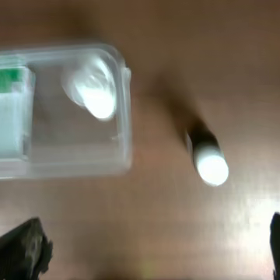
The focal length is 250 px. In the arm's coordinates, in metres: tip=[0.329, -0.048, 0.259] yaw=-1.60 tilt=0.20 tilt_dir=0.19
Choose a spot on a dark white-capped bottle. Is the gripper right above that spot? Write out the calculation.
Dark white-capped bottle: pixel (205, 158)
Spot straight below the gripper: (156, 120)
Gap right in the image ≈ 0.052 m
Gap up in the image ≈ -0.020 m
Image right, in the arm's axes = (cos(yaw), sin(yaw)) = (cos(-1.60), sin(-1.60)) = (-0.029, -1.000)
Image up, in the arm's axes = (-sin(yaw), cos(yaw)) = (1.000, -0.029)
Move = gap right × image right + gap up × image up = 0.052 × (-0.029, -1.000) + (-0.020) × (1.000, -0.029) = (-0.022, -0.051) m
New position = tip + move = (0.329, -0.048) + (-0.022, -0.051) = (0.307, -0.099) m
Distance to move = √((-0.022)² + (-0.051)²) = 0.056 m
Lined up (within 0.02 m)? 0.056 ≥ 0.02, so no
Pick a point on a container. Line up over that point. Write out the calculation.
Container: pixel (127, 116)
Spot straight below the gripper: (156, 120)
Gap right in the image ≈ -0.041 m
Gap up in the image ≈ 0.005 m
Image right, in the arm's axes = (cos(yaw), sin(yaw)) = (cos(-1.60), sin(-1.60)) = (-0.029, -1.000)
Image up, in the arm's axes = (-sin(yaw), cos(yaw)) = (1.000, -0.029)
Move = gap right × image right + gap up × image up = -0.041 × (-0.029, -1.000) + 0.005 × (1.000, -0.029) = (0.006, 0.041) m
New position = tip + move = (0.329, -0.048) + (0.006, 0.041) = (0.335, -0.007) m
Distance to move = √(0.006² + 0.041²) = 0.041 m
Already lined up (within 0.02 m)? 0.041 ≥ 0.02, so no
